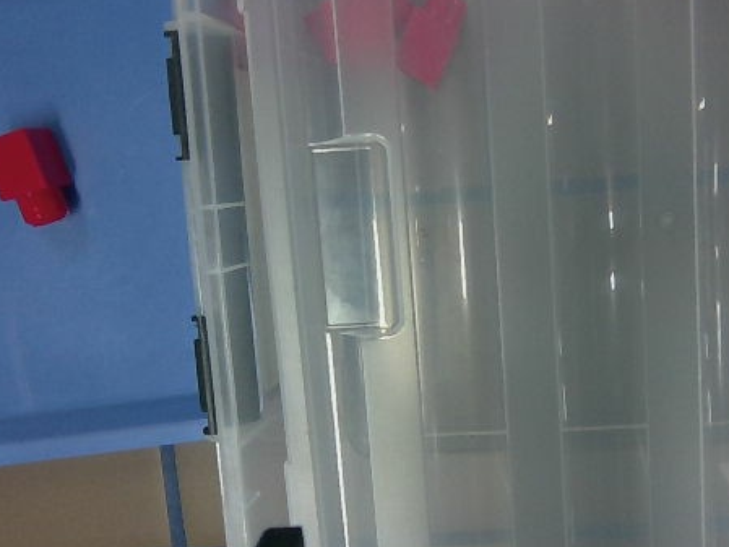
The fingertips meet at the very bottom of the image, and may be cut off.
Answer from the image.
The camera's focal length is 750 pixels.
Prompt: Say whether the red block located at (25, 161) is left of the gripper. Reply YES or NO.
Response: YES

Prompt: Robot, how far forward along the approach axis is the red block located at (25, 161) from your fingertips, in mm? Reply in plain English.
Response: In the gripper's forward direction, the gap from the tips to the red block located at (25, 161) measures 303 mm.

